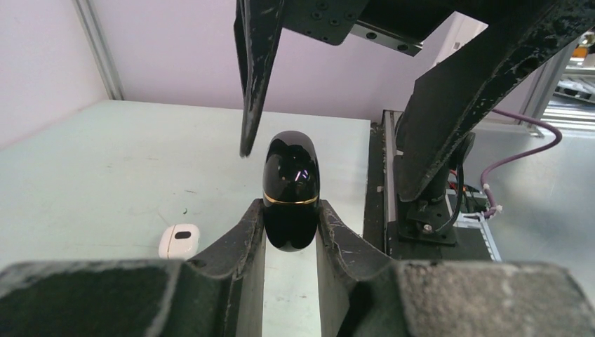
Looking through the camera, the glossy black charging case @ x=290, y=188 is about 113mm away.
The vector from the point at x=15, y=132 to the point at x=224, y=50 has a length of 461mm.
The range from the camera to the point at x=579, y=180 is 482mm.
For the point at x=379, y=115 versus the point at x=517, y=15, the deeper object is the point at x=379, y=115.
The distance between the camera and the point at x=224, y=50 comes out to 708mm.
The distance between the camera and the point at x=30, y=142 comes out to 610mm.
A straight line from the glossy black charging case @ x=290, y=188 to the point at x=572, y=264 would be 410mm long.
